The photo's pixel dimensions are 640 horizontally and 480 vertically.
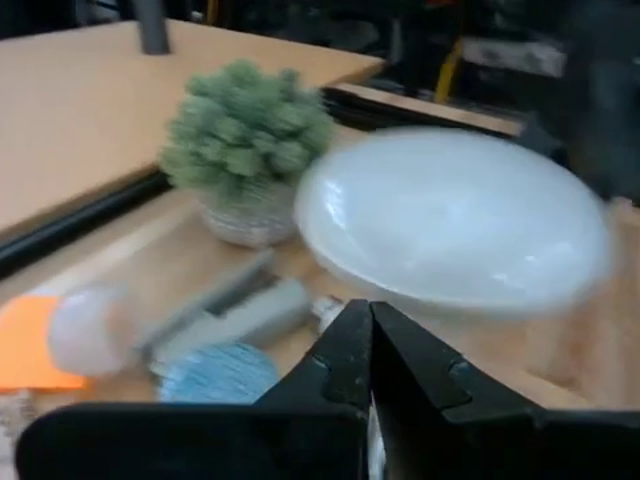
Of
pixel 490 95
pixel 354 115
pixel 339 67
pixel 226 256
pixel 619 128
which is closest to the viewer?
pixel 619 128

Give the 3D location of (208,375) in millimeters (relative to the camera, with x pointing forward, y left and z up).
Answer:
(225, 58, -71)

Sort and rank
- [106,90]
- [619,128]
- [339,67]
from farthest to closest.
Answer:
[339,67]
[106,90]
[619,128]

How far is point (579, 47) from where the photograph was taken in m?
0.17

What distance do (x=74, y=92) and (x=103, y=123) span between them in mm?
157

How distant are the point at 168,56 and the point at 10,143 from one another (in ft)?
1.50

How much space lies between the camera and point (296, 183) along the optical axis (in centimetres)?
32.8

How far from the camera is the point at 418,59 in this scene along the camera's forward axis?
229.7 centimetres

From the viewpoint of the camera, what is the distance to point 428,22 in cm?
188.4

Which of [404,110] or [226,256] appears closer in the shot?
[226,256]

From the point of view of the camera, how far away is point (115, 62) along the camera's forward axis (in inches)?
33.32

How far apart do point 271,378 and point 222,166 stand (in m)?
0.16

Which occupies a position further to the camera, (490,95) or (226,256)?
(226,256)

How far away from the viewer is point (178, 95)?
70.2cm

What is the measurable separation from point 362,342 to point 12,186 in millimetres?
504

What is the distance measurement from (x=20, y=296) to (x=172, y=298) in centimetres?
11.2

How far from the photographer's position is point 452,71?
0.742 feet

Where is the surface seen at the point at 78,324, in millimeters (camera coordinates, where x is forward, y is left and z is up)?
(238, 135, -47)

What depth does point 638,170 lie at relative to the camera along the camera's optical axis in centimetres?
13.8

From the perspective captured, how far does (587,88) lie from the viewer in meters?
0.16

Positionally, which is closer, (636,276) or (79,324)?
(79,324)

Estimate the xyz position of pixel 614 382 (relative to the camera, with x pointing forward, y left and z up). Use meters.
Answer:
(0.282, -0.193, -0.093)

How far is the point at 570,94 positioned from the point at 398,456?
0.17 meters
